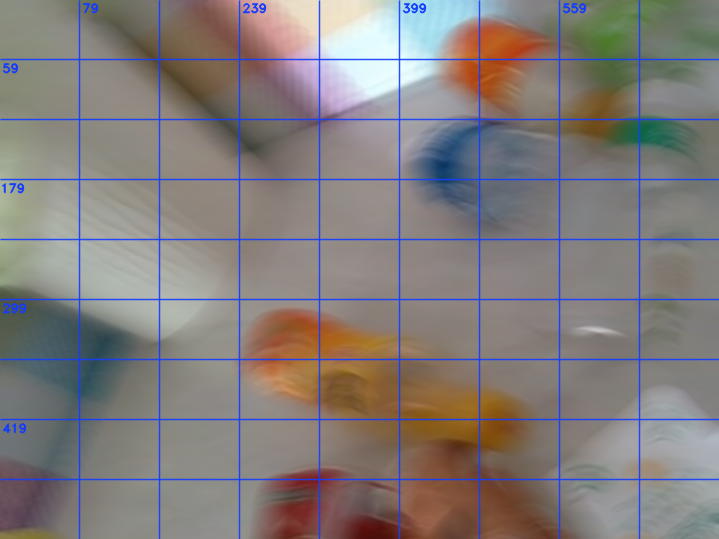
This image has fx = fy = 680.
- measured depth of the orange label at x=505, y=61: 17.8 inches.
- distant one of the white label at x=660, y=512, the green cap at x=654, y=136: The green cap.
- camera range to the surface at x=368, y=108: 26.4 inches.
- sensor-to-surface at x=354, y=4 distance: 22.6 inches.
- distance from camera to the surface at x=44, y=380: 30.3 inches.
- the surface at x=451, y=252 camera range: 19.0 inches.
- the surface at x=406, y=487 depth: 12.6 inches.
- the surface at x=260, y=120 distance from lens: 29.3 inches.
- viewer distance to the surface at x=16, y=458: 29.0 inches.
